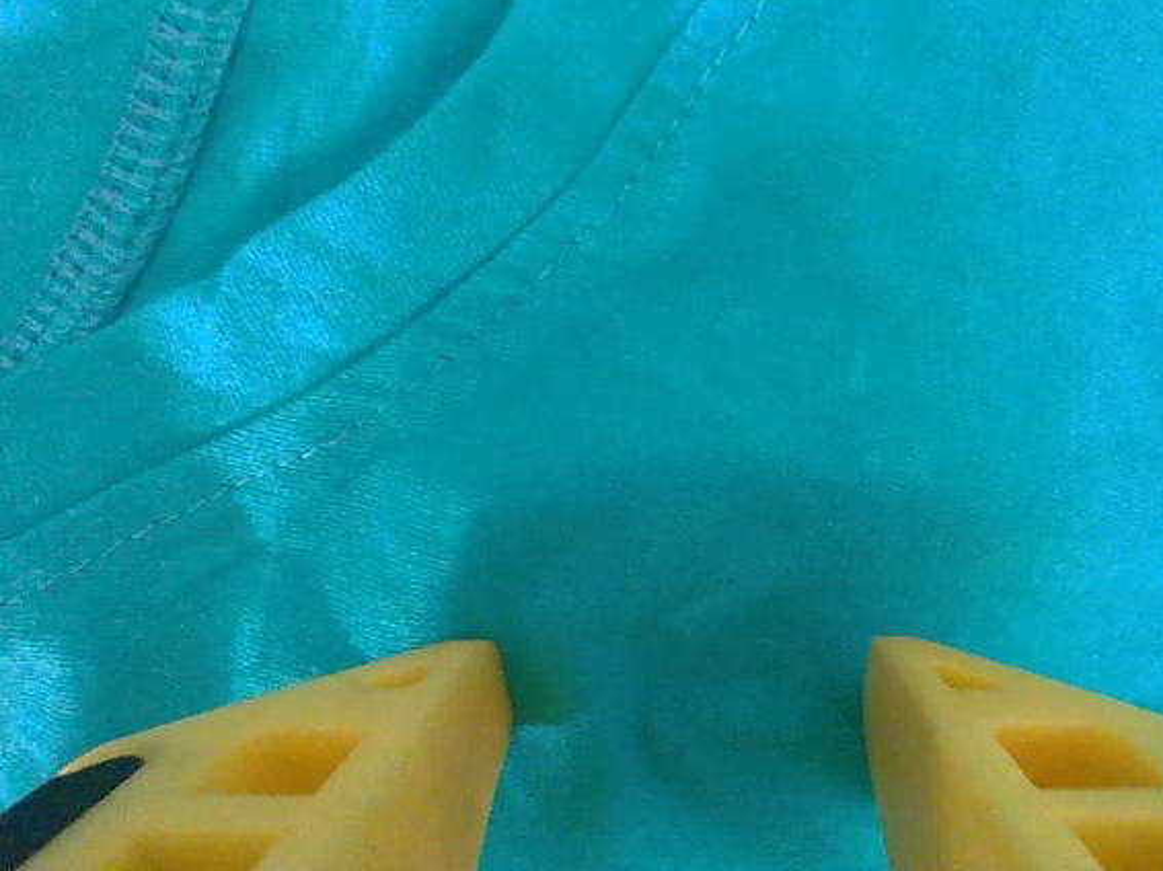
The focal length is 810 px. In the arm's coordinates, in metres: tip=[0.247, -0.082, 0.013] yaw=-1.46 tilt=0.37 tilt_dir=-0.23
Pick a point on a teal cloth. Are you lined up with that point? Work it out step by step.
Teal cloth: at (822, 296)
Going straight down, the gripper lands at: (677, 677)
Offset right in the image ≈ 0.017 m
Offset up in the image ≈ 0.043 m
Image right, in the arm's axes = (cos(yaw), sin(yaw)) = (cos(-1.46), sin(-1.46)) = (0.111, -0.994)
Image up, in the arm's axes = (-sin(yaw), cos(yaw)) = (0.994, 0.111)
Move = offset right × image right + offset up × image up = 0.017 × (0.111, -0.994) + 0.043 × (0.994, 0.111) = (0.045, -0.012) m
New position = tip + move = (0.247, -0.082) + (0.045, -0.012) = (0.292, -0.094) m
Length of the move = √(0.045² + (-0.012)²) = 0.047 m
Lined up (within 0.02 m)? 0.047 ≥ 0.02, so no
